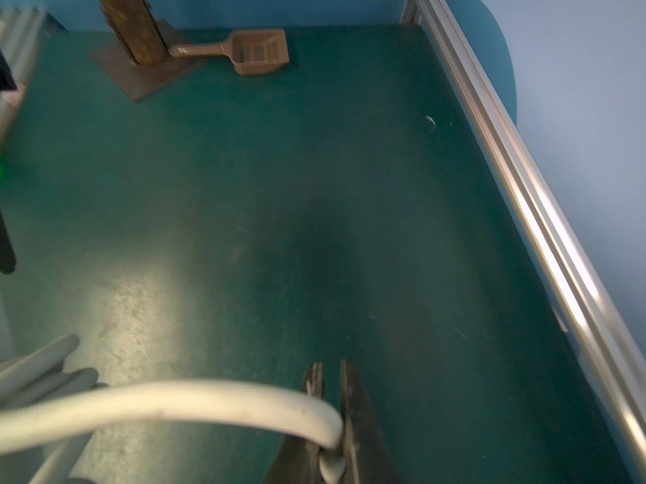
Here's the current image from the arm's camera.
Question: Say which is nearer to the lens: point [500, 324] or point [153, 34]. Reply in plain English.
Answer: The nearer to the camera, of point [500, 324] and point [153, 34], is point [500, 324].

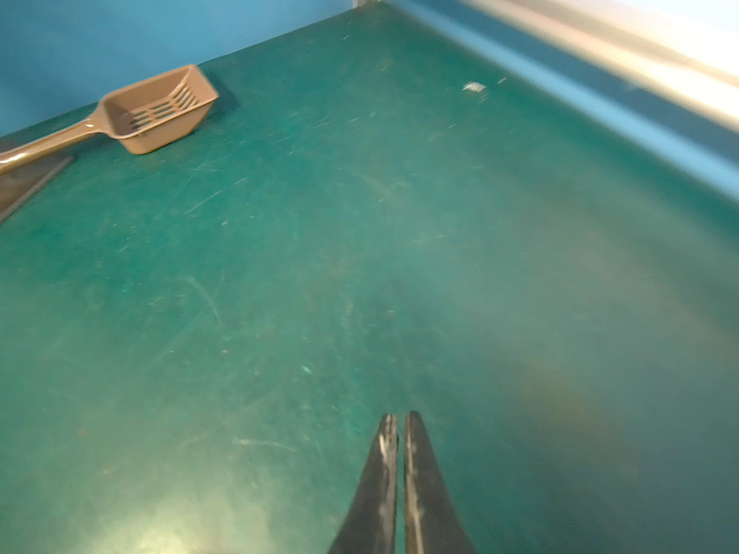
Question: Say which is nearer to the lens: point [554, 525] or point [609, 213]. Reply in plain English.
Answer: The nearer to the camera, of point [554, 525] and point [609, 213], is point [554, 525].

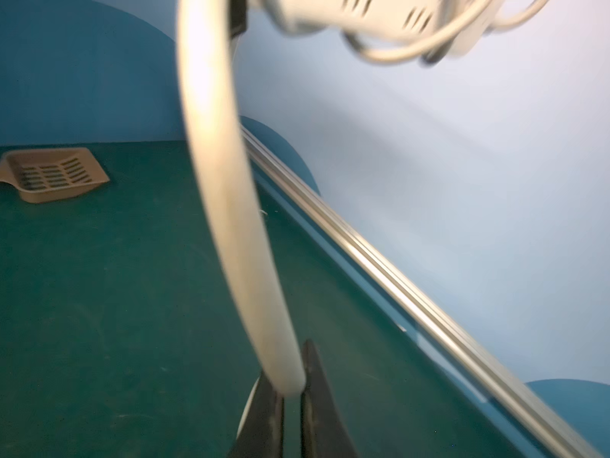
Question: Say which is nearer to the lens: point [162, 150] or point [183, 300]. Reply in plain English.
Answer: The nearer to the camera, of point [162, 150] and point [183, 300], is point [183, 300].

